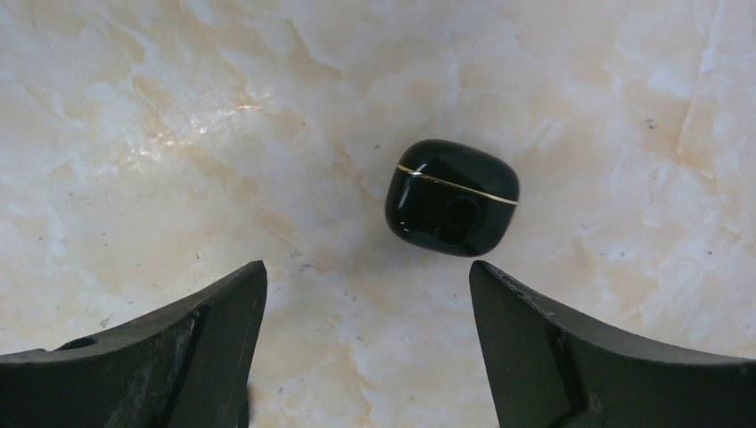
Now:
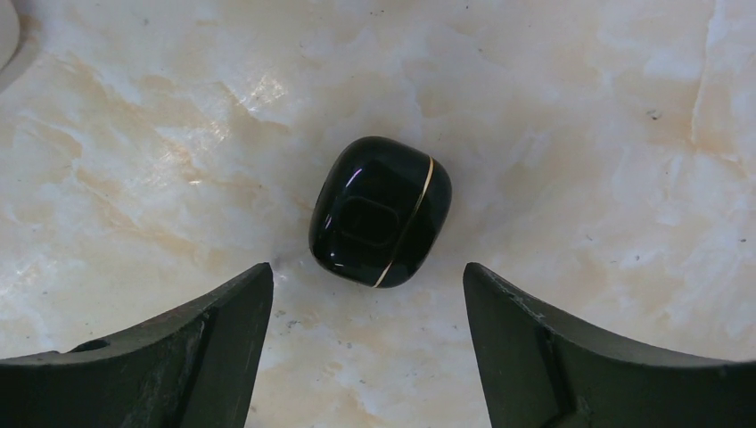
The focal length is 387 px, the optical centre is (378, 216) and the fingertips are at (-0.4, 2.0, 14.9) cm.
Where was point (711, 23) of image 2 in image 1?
[705, 54]
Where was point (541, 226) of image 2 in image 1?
[545, 208]
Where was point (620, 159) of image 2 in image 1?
[619, 158]
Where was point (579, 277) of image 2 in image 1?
[571, 264]
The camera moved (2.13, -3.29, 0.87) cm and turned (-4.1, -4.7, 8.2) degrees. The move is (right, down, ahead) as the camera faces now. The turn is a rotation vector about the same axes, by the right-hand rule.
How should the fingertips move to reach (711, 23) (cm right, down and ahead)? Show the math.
In image 1: (705, 54)
Lens distortion: small
With the camera's turn undone = (705, 54) rotated by (4.1, 4.7, -8.2) degrees = (746, -47)
Shift in y = -47 - 23 = -70 px
Pixels from centre = -47 - 216 = -263 px
Depth = (focal length × move down - pixels from centre × move ahead) / shift = (387 × (-3.29) - (-263) × 0.87) / (-70) = (-1273.23 - (-228.81)) / (-70) = -1044.42 / (-70) = 14.9 cm
Right of the camera ≈ 13.0 cm
Down from the camera ≈ -7.5 cm
From the fingertips = (right, down, depth) - fingertips = (13.0, -7.5, 14.9) - (-0.4, 2.0, 14.9) = (13.4, -9.5, 0.0) cm
Is that point where the fingertips would close? no
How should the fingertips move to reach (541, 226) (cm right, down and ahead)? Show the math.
In image 1: (545, 208)
Lens distortion: small
With the camera's turn undone = (545, 208) rotated by (4.1, 4.7, -8.2) degrees = (580, 152)
Shift in y = 152 - 226 = -74 px
Pixels from centre = 152 - 216 = -64 px
Depth = (focal length × move down - pixels from centre × move ahead) / shift = (387 × (-3.29) - (-64) × 0.87) / (-74) = (-1273.23 - (-55.68)) / (-74) = -1217.55 / (-74) = 16.5 cm
Right of the camera = (x - centre x) × depth / focal length = (541 - 378) × 16.5 / 387 = 6.9 cm
Down from the camera = (y - centre y) × depth / focal length = (226 - 216) × 16.5 / 387 = 0.4 cm
From the fingertips = (right, down, depth) - fingertips = (6.9, 0.4, 16.5) - (-0.4, 2.0, 14.9) = (7.3, -1.6, 1.6) cm
Is that point where the fingertips would close? no
